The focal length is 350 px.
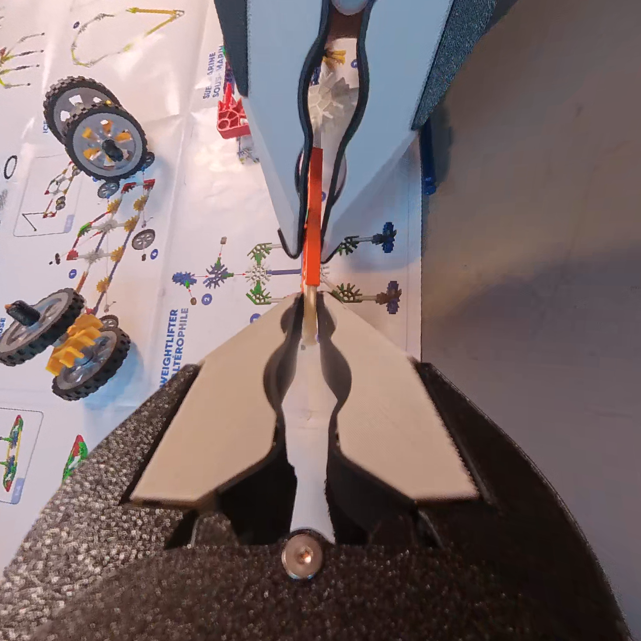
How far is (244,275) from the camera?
7.57 inches

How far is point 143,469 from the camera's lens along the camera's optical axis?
6.7cm

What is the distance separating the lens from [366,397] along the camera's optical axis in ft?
0.28

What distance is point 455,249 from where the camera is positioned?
0.543ft

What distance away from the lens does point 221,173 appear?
0.703 feet

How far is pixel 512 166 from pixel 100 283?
237 mm

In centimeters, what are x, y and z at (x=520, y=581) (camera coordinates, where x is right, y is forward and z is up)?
(3.0, 5.2, -3.9)

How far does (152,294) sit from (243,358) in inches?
5.28

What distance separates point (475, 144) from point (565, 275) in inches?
3.01

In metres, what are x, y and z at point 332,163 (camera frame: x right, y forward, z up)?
(0.006, 0.196, 0.085)

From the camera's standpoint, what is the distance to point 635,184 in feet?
0.50

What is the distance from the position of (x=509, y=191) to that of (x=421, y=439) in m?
0.14

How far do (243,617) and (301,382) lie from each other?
0.12 meters

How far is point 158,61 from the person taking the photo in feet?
0.83

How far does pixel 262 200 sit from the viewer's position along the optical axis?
0.20m

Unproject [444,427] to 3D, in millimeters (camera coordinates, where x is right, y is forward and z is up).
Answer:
(27, 78, -24)

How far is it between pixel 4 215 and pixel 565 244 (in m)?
0.35

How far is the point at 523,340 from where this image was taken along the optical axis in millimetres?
148
